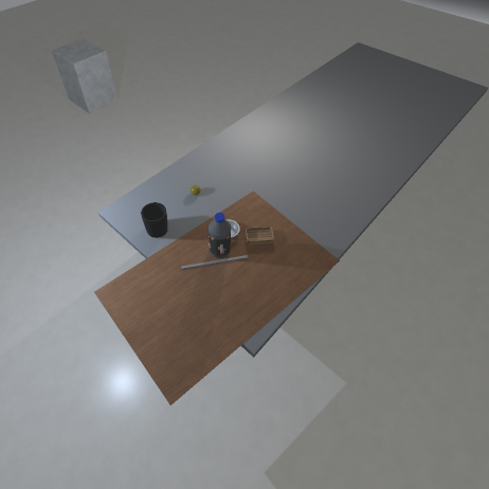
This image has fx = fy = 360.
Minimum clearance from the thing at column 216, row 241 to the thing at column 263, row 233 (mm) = 62
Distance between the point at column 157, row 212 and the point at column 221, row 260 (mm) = 282
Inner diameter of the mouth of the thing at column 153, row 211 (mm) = 75
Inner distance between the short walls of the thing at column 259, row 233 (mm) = 87
